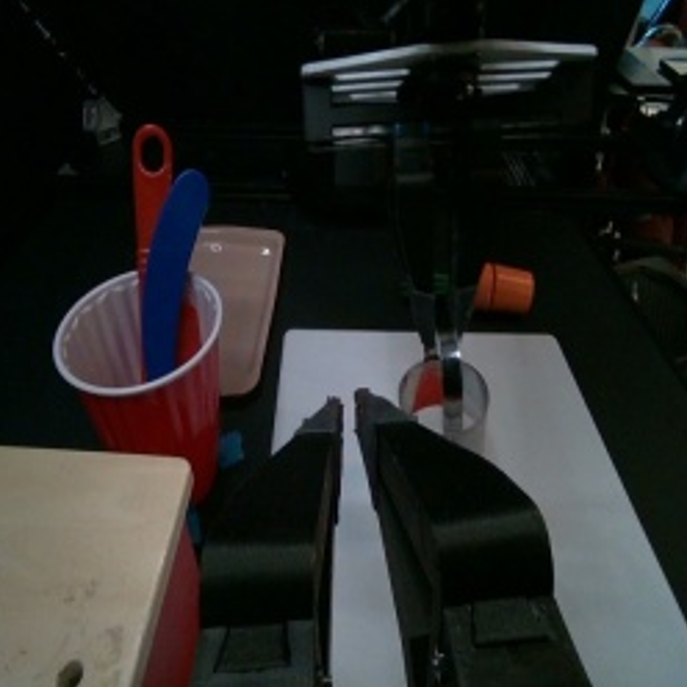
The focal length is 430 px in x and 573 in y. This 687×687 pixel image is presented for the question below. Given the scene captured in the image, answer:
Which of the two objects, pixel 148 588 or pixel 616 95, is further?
pixel 616 95

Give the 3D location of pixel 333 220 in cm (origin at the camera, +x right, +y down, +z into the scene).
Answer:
(-1.3, -11.9, 55.6)

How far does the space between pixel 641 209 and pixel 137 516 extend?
2.182 ft

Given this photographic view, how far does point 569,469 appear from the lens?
335 millimetres

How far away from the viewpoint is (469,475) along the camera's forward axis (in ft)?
0.286

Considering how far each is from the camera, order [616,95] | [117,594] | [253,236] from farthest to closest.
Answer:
[616,95]
[253,236]
[117,594]

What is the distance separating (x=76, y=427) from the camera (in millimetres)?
346

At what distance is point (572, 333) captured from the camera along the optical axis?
0.435 m

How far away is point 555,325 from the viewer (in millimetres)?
443

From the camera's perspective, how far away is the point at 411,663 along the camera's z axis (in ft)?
0.327

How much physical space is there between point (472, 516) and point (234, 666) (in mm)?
43

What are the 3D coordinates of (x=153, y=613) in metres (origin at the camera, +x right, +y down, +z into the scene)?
(-0.073, 0.078, 0.165)

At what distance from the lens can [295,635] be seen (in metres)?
0.070

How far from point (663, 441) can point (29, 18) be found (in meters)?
0.775

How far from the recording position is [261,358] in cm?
38.8

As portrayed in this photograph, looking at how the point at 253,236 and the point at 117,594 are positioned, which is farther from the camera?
the point at 253,236

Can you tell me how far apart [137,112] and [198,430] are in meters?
0.566

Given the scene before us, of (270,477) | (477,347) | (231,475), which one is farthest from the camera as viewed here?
(477,347)

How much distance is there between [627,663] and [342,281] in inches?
13.39

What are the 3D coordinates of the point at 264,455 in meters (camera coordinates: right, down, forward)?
(-0.061, 0.065, 0.337)

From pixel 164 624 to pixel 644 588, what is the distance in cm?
29.1

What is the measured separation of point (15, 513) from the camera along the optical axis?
0.605 ft

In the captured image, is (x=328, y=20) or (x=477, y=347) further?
(x=328, y=20)
